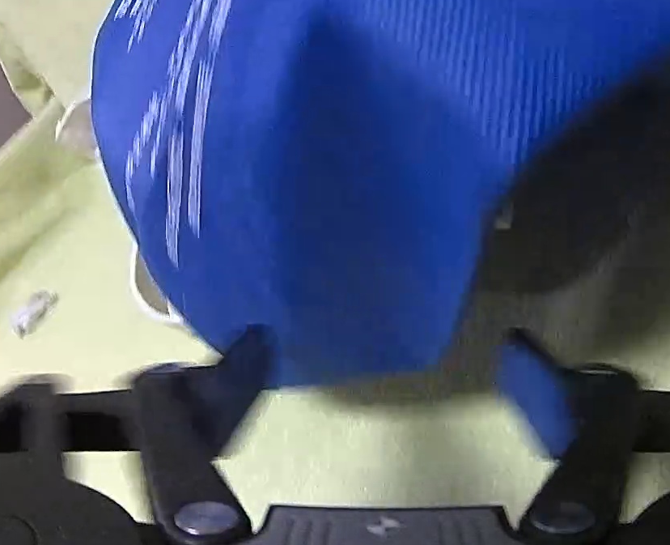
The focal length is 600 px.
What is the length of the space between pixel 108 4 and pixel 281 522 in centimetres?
81.9

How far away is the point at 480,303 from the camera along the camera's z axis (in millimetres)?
236

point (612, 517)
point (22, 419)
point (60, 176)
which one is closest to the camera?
point (612, 517)

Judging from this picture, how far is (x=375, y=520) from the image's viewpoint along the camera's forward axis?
0.067 meters

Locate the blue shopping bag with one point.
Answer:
[386, 60]

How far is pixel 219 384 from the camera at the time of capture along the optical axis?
0.109m

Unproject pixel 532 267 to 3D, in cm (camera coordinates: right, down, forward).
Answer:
(7.7, -0.1, 22.9)

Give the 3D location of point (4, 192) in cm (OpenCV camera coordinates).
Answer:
(-56.3, -12.1, 90.6)

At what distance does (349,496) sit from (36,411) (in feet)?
0.475

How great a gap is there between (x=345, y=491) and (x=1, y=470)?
16.1cm

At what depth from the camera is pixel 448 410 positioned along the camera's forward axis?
212 mm

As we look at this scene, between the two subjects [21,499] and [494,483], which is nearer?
[21,499]

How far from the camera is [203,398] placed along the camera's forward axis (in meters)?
0.103

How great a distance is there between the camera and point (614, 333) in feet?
0.611

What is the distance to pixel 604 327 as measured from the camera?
0.191 meters

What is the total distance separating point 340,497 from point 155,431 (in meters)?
0.143

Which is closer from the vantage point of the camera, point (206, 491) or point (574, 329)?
point (206, 491)

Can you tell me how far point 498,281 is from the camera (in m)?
0.237
